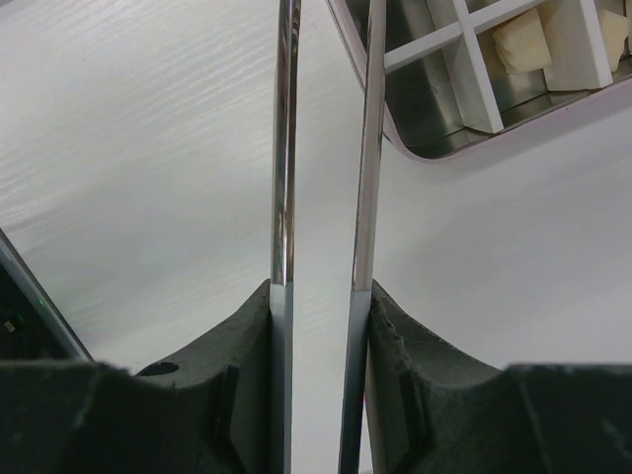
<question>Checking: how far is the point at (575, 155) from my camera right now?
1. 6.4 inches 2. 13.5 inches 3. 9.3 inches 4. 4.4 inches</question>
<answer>3</answer>
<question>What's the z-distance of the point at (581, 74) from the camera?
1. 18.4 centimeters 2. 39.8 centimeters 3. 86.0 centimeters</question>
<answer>1</answer>
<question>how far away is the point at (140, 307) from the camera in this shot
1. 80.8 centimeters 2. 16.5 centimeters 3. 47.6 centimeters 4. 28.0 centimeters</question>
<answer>4</answer>
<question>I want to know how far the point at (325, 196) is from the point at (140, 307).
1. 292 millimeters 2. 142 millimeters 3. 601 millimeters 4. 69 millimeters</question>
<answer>2</answer>
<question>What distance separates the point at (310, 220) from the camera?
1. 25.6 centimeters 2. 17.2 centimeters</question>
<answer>1</answer>
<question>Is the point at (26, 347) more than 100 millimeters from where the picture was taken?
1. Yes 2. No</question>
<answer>1</answer>
